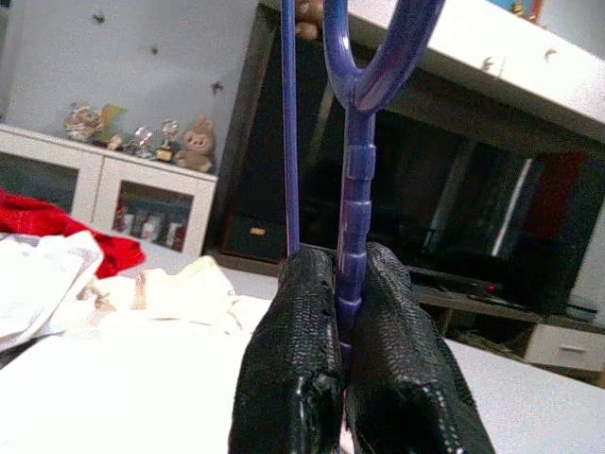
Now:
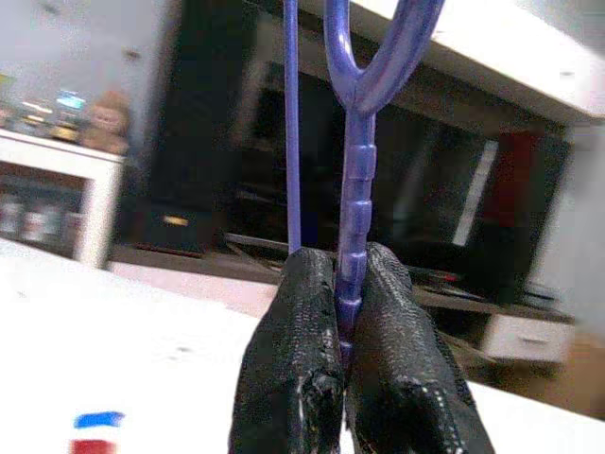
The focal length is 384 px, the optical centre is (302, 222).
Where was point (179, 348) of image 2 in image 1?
hidden
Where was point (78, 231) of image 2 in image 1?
[179, 238]
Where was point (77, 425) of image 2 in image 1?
hidden
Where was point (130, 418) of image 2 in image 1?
hidden
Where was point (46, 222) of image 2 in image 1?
[154, 231]
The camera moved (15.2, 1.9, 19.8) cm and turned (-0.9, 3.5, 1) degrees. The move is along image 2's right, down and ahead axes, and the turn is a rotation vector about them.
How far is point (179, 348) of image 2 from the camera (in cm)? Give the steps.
Same point in image 1: hidden, so can't triangulate
Depth by eye ≈ 40.2 cm
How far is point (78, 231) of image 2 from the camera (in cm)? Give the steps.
Same point in image 1: (179, 238)
Lens distortion: small
With the camera's turn undone = (179, 238) rotated by (0.9, -3.5, -1) degrees = (153, 235)
Disparity in x = 153 − 78 = 75 px
Pixels from centre = 153 − 302 = -149 px
Depth = (focal length × move right − pixels from centre × move ahead) ÷ disparity = (384 × 15.2 − (-149) × 19.8) ÷ 75 = (5836.8 − (-2950.2)) ÷ 75 = 8787 ÷ 75 = 117.2 cm
